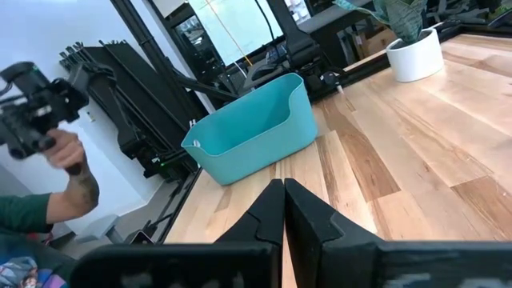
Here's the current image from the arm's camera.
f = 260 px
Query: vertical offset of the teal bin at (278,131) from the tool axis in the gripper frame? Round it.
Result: Shift 9 cm down.
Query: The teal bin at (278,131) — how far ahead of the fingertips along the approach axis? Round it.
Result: Roughly 35 cm ahead of the tips.
